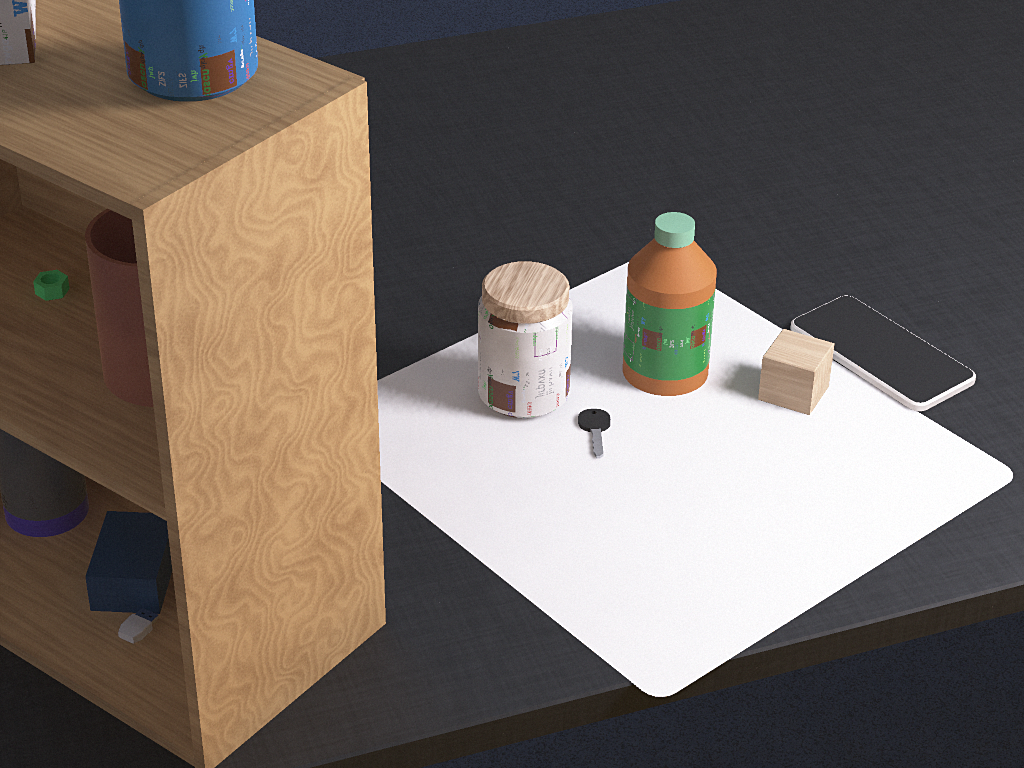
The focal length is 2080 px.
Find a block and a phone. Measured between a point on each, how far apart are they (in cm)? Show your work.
Block: at (796, 371), depth: about 158.4 cm
Phone: at (885, 353), depth: about 165.5 cm
Difference across the image: about 8.2 cm
Depth difference = 165.5 - 158.4 = 7.1 cm
Straight-line distance = sqrt(difference across the image^2 + depth difference^2) = sqrt(8.2^2 + 7.1^2) = 10.8 cm
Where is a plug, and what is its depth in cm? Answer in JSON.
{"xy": [137, 625], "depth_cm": 138.0}
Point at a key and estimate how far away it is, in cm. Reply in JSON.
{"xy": [595, 426], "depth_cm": 158.1}
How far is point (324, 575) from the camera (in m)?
1.323
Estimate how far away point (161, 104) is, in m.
1.142
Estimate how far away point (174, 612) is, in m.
1.402
